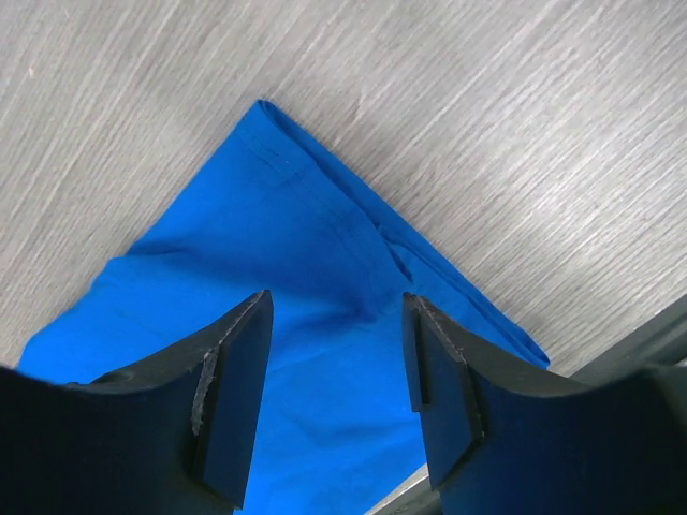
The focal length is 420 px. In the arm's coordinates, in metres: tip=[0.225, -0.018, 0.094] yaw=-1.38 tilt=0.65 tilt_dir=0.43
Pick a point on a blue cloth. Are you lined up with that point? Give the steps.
Blue cloth: at (275, 217)
Going straight down, the gripper lands at: (365, 256)
Offset right in the picture ≈ -0.047 m
Offset up in the picture ≈ 0.020 m
Picture right, in the arm's axes = (cos(yaw), sin(yaw)) = (cos(-1.38), sin(-1.38)) = (0.190, -0.982)
Picture up, in the arm's axes = (-sin(yaw), cos(yaw)) = (0.982, 0.190)
Move = offset right × picture right + offset up × picture up = -0.047 × (0.190, -0.982) + 0.020 × (0.982, 0.190) = (0.011, 0.050) m
Goal = tip + move = (0.225, -0.018) + (0.011, 0.050) = (0.236, 0.032) m
Length of the move = √(0.011² + 0.050²) = 0.051 m
Lined up (within 0.02 m)? 0.051 ≥ 0.02, so no
